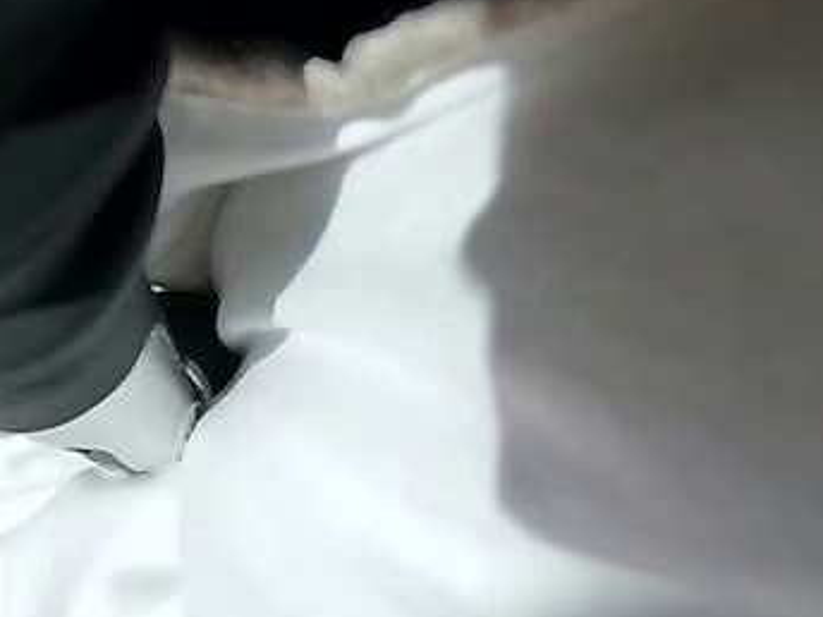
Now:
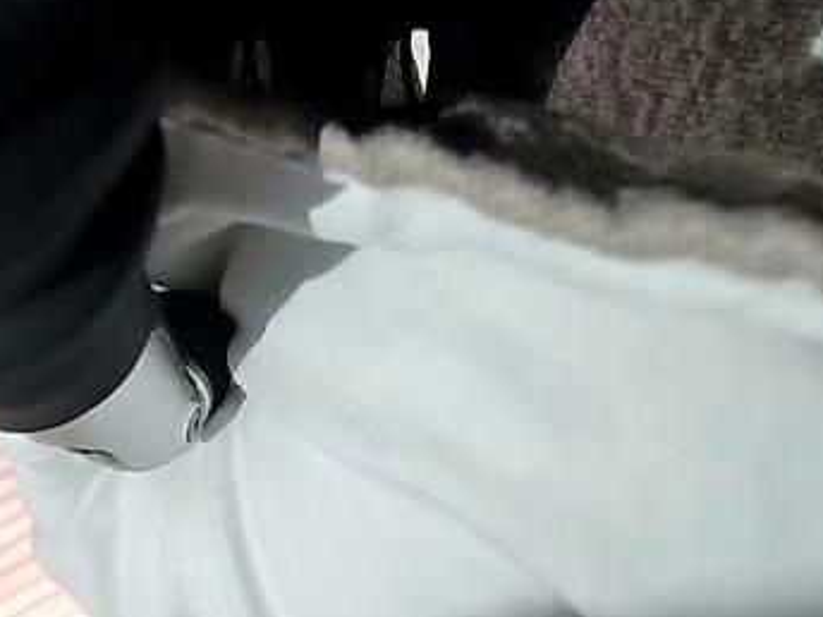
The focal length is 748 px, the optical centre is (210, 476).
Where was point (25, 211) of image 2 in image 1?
on the gripper
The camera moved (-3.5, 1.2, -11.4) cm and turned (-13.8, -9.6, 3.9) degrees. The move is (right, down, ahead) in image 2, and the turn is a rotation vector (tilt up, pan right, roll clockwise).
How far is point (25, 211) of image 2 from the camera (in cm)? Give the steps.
In image 1: it moves with the camera, so can't triangulate
Depth ≈ 8.9 cm
